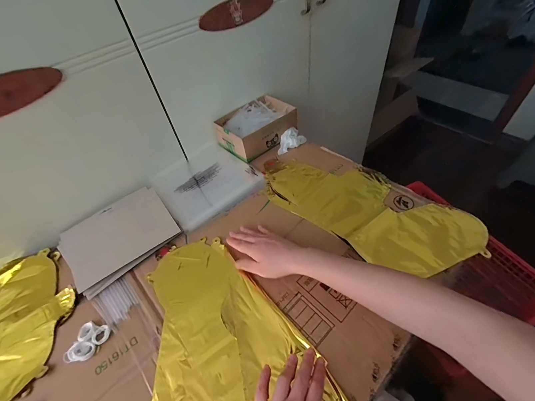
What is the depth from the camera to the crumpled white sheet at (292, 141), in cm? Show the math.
Opposite edges: (277, 152), (306, 138)
True span across the line of sight ≈ 8.2 cm
Span in the image = √((306 − 277)² + (152 − 138)²) = 32 px
Focal length ≈ 260 px
Distance from the camera = focal length × true span / span in the image = 260 × 8.2 / 32 = 66.6 cm
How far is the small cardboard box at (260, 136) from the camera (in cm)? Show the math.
Opposite edges: (222, 147), (293, 106)
True span across the line of sight ≈ 21.5 cm
Span in the image = √((293 − 222)² + (147 − 106)²) = 82 px
Distance from the camera = focal length × true span / span in the image = 260 × 21.5 / 82 = 68.2 cm
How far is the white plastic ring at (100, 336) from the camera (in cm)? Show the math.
Opposite edges: (108, 325), (94, 344)
True span across the line of sight ≈ 3.6 cm
Span in the image = √((108 − 94)² + (344 − 325)²) = 24 px
Distance from the camera = focal length × true span / span in the image = 260 × 3.6 / 24 = 39.0 cm
